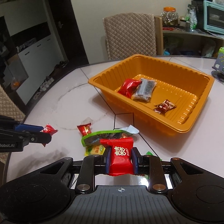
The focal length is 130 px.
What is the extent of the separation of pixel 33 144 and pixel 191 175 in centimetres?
38.0

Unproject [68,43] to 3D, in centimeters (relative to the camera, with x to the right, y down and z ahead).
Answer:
(-107.4, -163.8, 265.1)

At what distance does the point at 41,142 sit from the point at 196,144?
287 mm

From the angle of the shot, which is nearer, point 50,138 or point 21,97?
point 50,138

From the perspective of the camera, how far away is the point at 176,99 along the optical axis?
31.1 cm

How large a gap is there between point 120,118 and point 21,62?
7.404ft

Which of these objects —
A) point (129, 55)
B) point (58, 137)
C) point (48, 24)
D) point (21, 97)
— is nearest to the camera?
point (58, 137)

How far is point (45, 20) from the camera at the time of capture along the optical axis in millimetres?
2080

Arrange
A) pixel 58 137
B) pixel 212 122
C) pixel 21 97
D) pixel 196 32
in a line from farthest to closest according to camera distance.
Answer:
1. pixel 21 97
2. pixel 196 32
3. pixel 58 137
4. pixel 212 122

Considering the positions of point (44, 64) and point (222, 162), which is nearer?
point (222, 162)

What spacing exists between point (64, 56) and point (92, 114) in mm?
3129

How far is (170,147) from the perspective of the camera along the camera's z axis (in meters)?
0.228

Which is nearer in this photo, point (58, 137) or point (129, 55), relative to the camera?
point (58, 137)

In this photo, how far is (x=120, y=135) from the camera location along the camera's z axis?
0.250 metres

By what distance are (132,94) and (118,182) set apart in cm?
23.1

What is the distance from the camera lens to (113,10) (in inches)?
38.26

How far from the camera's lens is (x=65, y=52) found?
2.843 metres

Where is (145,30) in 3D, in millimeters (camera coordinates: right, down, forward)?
(264, -695, 905)

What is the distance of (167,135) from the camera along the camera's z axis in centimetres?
24.9

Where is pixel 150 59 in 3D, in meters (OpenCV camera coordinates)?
(0.121, -0.171, 0.376)

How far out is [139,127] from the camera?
281mm

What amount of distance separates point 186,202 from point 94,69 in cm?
56.9

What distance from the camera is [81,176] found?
0.217ft
